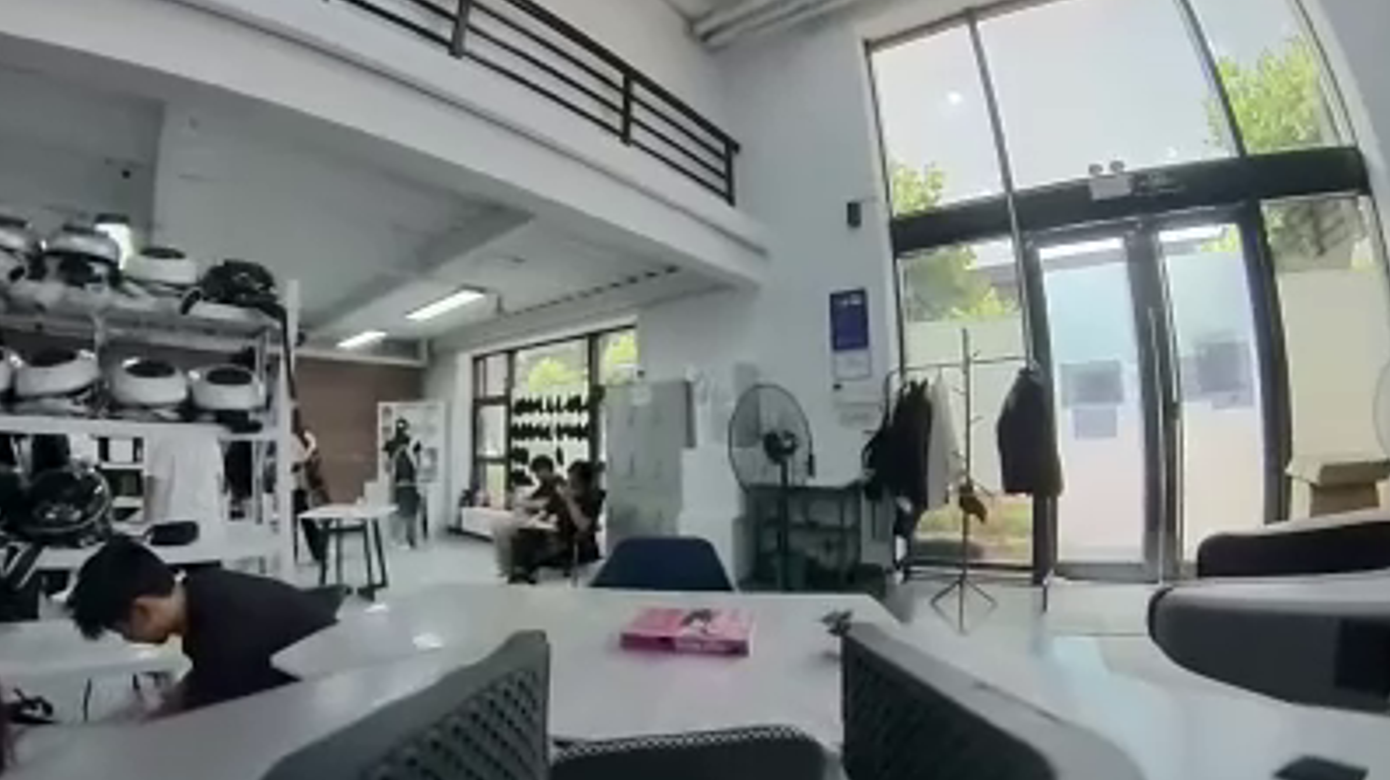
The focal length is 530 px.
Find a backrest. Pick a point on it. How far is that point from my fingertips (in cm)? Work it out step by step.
Where the fingertips would meet: at (732, 616), depth ~ 11.0 cm
Backrest: at (663, 564), depth ~ 149.0 cm
Forward = object depth - fingertip depth = 149.0 - 11.0 = 138.0 cm
Right of the fingertips ~ -10.2 cm
Down from the fingertips ~ 50.6 cm
Straight-line distance = sqrt(forward**2 + right**2 + down**2) = sqrt(138.0**2 + (-10.2)**2 + 50.6**2) = 147.3 cm
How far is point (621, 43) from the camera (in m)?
3.657
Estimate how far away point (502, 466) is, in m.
5.724
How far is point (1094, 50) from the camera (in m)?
3.150
